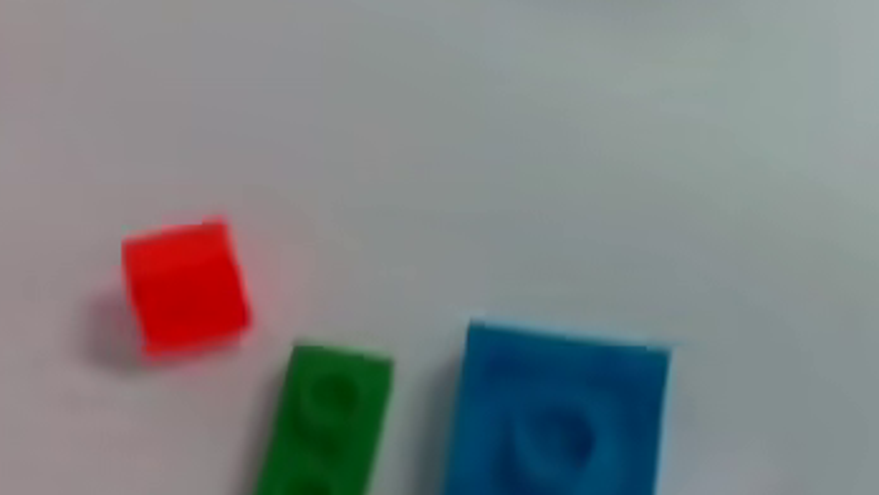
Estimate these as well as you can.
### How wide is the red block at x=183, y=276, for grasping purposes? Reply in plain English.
To fit around the red block at x=183, y=276, the fingers should spread 0.016 m.

